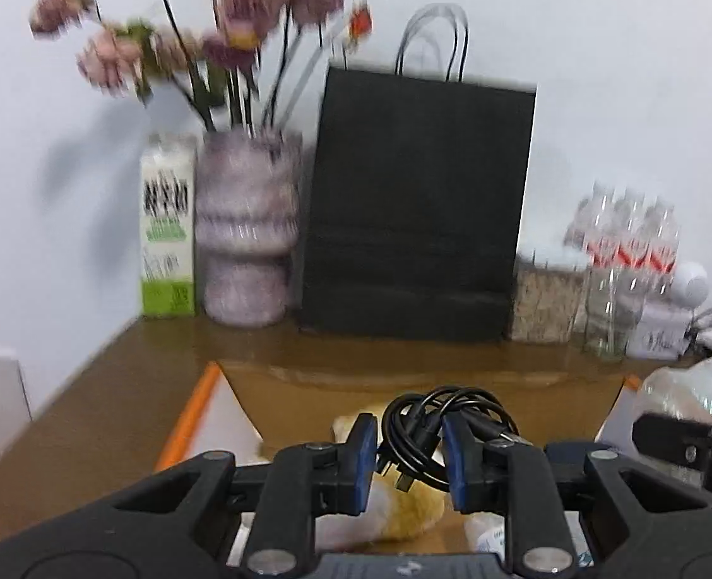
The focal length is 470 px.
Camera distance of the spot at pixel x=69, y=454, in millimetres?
Estimated at 303 mm.
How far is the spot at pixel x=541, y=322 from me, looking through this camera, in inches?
Roughly 23.1 in.
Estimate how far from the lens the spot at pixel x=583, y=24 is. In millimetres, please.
It's roughly 568 mm from the lens.
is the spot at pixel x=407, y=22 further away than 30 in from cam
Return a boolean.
false
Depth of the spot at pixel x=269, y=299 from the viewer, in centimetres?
The camera is 59.3 cm from the spot at pixel x=269, y=299.
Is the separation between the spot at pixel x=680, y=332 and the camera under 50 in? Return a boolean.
true
